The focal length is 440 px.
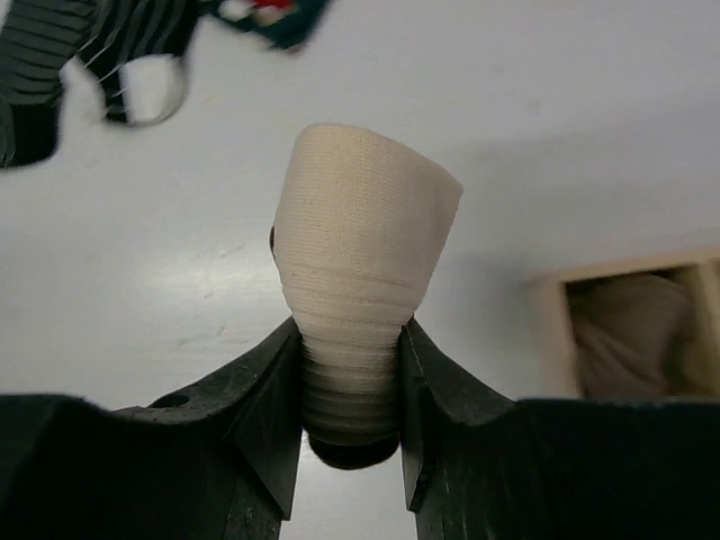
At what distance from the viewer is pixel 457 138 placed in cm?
30.4

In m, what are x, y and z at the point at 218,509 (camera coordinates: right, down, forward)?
(-0.023, 0.037, 0.068)

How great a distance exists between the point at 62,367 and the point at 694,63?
493 millimetres

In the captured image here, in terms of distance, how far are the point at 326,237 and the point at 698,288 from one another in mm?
238

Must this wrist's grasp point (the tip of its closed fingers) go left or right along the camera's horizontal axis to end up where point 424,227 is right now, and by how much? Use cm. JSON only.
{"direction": "right", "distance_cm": 2.1}

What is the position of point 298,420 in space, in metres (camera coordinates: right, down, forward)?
(-0.020, 0.044, 0.127)

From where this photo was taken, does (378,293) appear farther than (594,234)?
No

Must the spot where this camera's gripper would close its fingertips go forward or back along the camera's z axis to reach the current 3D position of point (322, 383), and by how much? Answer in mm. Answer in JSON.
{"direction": "back", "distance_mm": 31}

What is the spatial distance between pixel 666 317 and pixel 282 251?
9.19 inches

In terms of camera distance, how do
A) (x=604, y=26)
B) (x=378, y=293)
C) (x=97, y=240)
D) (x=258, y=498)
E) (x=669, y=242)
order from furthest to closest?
(x=97, y=240) → (x=604, y=26) → (x=669, y=242) → (x=378, y=293) → (x=258, y=498)

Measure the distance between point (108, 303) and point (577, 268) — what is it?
0.33m

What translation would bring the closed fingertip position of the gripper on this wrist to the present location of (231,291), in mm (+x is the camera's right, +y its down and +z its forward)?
(-93, -1, 167)

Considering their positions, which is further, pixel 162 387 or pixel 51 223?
pixel 51 223

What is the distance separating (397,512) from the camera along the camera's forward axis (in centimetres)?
28.2

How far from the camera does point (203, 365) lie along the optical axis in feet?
1.03

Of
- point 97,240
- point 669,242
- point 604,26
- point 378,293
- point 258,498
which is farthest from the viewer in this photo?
point 97,240

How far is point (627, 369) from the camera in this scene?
0.815 feet

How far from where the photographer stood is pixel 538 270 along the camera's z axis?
28.6cm

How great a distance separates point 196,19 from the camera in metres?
0.34

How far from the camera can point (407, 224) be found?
12.3cm

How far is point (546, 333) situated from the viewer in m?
0.28

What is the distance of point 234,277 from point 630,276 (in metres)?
0.26

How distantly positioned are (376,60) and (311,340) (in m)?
0.26

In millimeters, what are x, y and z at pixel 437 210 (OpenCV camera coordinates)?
(20, -17, 133)

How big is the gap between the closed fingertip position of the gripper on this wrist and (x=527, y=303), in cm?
17.3

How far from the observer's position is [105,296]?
33.1 cm

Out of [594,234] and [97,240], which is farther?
[97,240]
